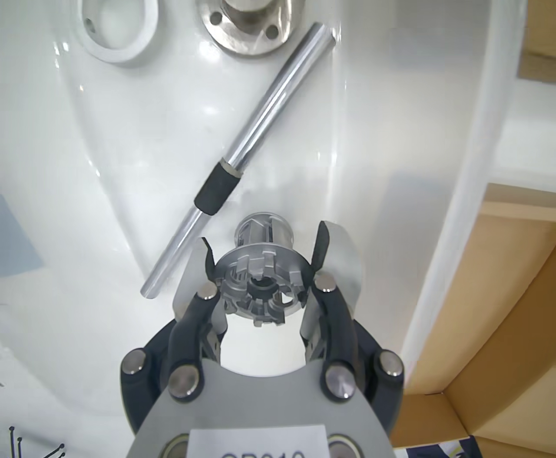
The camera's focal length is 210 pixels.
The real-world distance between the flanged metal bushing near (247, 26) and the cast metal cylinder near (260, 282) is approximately 139 mm.
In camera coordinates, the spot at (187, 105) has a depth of 133 mm.
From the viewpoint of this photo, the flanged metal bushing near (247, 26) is 106 mm away.
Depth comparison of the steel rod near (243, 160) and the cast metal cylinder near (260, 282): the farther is the steel rod.
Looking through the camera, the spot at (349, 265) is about 93 mm away.
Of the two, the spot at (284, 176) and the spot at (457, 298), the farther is the spot at (457, 298).
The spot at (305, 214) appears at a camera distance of 168 mm.
